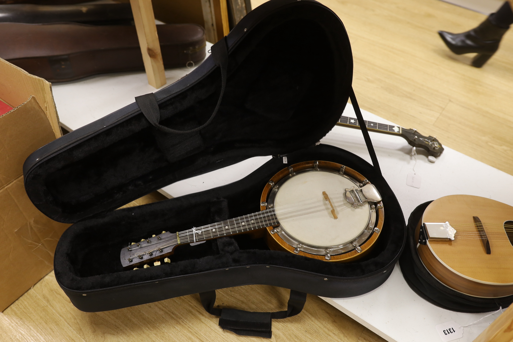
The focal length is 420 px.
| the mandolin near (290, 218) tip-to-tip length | 562 millimetres |
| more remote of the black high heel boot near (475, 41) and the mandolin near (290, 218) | the black high heel boot |
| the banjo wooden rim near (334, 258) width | 259 millimetres |
